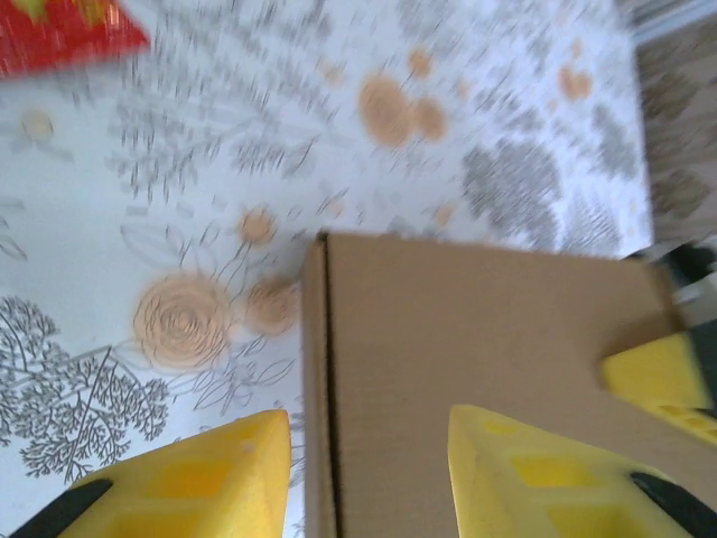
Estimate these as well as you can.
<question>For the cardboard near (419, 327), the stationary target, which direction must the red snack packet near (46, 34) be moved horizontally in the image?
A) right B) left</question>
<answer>A</answer>
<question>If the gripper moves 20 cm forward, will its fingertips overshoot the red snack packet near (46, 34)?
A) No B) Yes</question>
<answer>B</answer>
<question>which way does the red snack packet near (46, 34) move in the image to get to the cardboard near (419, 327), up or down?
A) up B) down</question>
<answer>B</answer>
